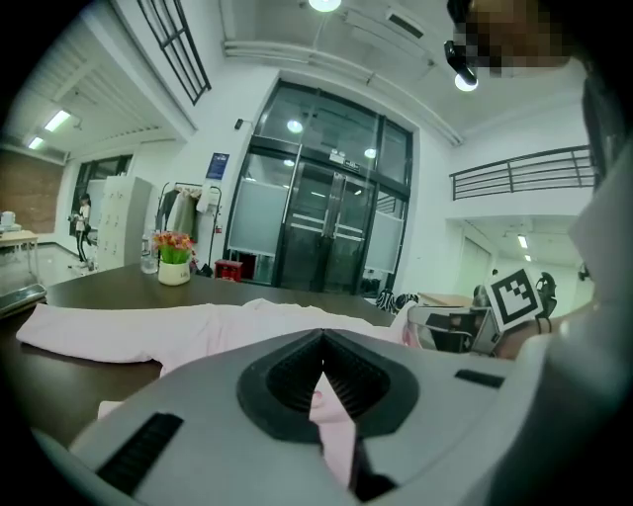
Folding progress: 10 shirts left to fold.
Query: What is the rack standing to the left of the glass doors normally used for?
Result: It is normally used for hanging clothes.
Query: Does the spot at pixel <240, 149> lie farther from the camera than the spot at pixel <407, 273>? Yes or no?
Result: no
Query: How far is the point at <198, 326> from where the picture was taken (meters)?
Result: Close to 0.26 m.
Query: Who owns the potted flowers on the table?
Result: The photo can't show who owns the potted flowers.
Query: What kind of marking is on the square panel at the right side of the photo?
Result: Blocky black-and-white squares
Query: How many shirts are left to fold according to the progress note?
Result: There are 10 shirts left to fold.
